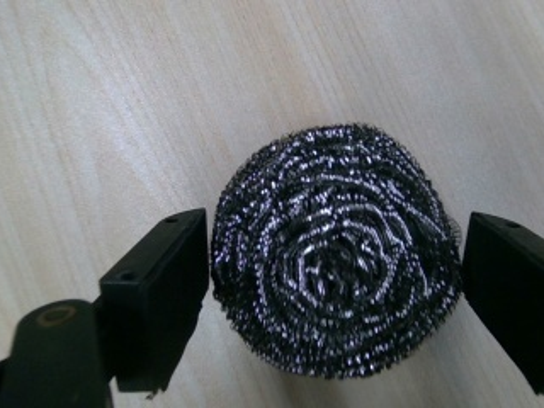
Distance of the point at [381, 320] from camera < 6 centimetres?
no
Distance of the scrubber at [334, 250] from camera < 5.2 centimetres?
no
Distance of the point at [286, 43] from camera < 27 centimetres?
yes
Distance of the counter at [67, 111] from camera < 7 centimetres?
no
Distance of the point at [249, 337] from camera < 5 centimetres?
no
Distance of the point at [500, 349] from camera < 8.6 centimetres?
no
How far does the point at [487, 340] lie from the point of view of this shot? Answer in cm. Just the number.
11.1
